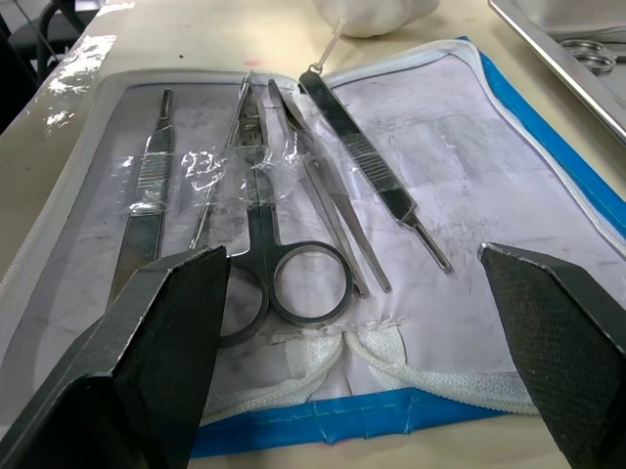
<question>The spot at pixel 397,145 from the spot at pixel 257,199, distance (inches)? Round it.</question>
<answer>roughly 2in</answer>
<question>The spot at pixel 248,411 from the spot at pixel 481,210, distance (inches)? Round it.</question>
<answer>roughly 3in</answer>
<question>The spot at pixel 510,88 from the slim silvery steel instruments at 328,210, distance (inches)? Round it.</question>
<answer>roughly 4in</answer>
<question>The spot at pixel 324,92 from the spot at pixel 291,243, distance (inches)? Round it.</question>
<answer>roughly 3in</answer>
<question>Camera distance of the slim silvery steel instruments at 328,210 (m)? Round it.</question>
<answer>roughly 0.11m</answer>
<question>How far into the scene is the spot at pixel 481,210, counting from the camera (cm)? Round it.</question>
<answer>roughly 11cm</answer>
